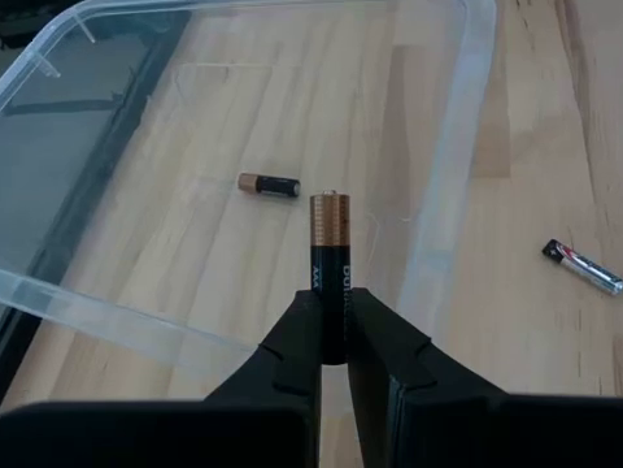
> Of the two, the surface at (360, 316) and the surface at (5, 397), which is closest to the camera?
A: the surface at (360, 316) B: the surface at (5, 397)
A
